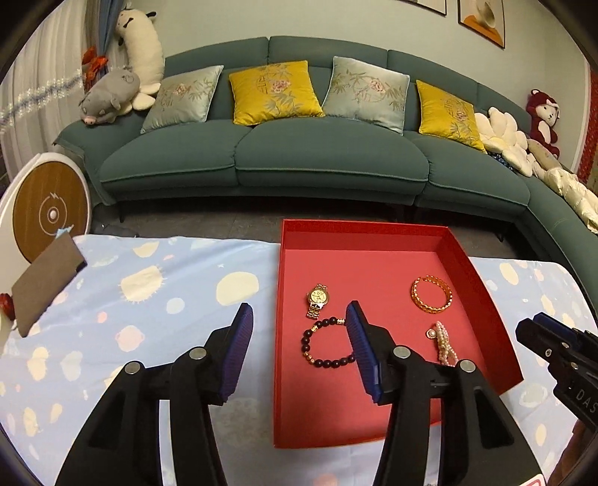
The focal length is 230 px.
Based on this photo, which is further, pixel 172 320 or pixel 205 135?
pixel 205 135

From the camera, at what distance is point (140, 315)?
0.222 meters

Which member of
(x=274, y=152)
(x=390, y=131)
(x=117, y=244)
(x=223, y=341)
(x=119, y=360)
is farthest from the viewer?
(x=390, y=131)

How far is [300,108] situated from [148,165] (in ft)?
2.297

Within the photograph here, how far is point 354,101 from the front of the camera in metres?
0.918

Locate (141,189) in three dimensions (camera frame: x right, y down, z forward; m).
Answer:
(-0.672, -0.261, 0.789)

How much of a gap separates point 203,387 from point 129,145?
3.878 ft

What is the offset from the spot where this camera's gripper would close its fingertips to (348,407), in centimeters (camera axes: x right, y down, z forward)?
(4.3, 10.3, 3.9)

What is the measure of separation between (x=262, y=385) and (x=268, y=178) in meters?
0.691

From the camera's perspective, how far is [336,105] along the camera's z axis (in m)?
0.958

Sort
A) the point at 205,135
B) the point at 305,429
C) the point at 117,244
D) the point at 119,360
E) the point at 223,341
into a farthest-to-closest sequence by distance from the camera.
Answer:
the point at 205,135 → the point at 117,244 → the point at 119,360 → the point at 305,429 → the point at 223,341

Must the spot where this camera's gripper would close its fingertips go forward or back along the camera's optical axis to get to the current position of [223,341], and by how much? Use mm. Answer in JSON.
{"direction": "back", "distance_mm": 45}

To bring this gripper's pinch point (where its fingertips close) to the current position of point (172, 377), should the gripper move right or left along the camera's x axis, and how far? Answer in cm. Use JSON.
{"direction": "left", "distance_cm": 4.2}

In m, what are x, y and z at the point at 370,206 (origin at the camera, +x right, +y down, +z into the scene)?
(0.354, -0.227, 1.126)

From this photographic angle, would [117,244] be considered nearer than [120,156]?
Yes

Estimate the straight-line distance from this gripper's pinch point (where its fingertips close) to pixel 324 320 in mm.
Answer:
109

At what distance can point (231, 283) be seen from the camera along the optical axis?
0.269 m

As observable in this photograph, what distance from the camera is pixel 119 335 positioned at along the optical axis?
7.76 inches

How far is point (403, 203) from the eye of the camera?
2.861 ft

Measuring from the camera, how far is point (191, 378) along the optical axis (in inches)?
2.40

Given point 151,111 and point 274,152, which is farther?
point 151,111

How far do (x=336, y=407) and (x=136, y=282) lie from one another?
0.280 metres

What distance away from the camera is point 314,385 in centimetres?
18.5

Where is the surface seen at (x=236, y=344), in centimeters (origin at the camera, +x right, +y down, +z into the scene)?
(-2.7, 3.9, 8.8)

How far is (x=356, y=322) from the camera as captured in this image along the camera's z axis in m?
0.098

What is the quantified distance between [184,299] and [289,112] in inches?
37.68

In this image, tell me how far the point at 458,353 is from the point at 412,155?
0.753 metres
